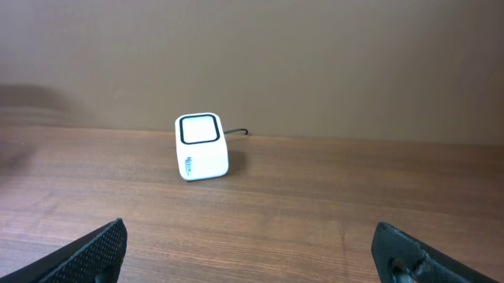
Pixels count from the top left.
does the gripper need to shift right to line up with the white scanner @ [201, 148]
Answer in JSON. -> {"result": false}
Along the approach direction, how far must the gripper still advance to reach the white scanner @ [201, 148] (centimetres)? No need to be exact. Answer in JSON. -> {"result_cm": 34}
